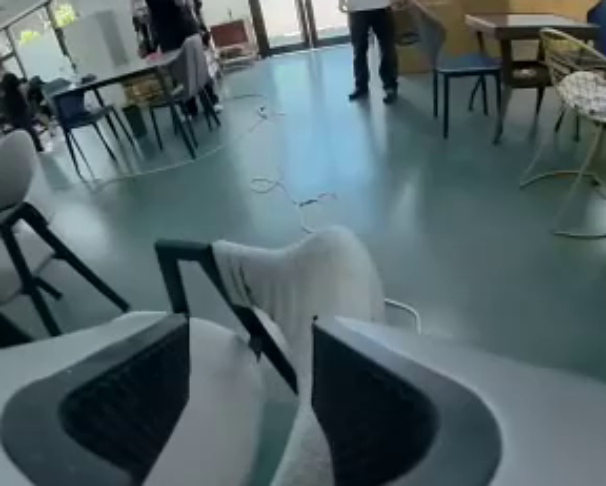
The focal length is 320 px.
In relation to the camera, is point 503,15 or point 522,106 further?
point 522,106

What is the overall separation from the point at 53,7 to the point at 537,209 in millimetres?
7541

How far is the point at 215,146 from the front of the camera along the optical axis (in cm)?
230.8

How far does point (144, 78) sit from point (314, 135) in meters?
3.086

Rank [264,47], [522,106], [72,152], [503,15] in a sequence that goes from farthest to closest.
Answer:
[264,47] → [72,152] → [522,106] → [503,15]

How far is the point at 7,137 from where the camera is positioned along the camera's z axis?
846 mm

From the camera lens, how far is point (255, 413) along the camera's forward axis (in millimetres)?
524

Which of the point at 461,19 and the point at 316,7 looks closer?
the point at 461,19

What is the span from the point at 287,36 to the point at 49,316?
5.071m

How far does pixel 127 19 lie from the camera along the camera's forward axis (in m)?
4.026

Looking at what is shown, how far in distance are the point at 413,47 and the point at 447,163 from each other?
176.5 centimetres

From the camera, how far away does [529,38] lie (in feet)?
4.143

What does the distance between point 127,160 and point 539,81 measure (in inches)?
121.39

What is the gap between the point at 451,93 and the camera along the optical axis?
2.352 meters

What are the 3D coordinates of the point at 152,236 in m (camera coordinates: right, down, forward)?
(-0.800, -0.009, 1.599)

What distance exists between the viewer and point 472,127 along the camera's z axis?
192.0 centimetres

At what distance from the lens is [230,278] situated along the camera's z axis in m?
0.514

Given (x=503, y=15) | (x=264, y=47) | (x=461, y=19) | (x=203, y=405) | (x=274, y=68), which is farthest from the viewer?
(x=264, y=47)

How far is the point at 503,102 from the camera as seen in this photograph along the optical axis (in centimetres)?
159.6

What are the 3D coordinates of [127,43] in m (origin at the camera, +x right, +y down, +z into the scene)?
(-3.088, -3.443, 4.302)

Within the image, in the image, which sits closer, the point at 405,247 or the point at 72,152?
the point at 405,247

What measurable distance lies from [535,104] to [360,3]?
60.15 inches

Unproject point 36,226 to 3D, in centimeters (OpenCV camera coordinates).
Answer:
(-80.7, -0.9, 78.2)
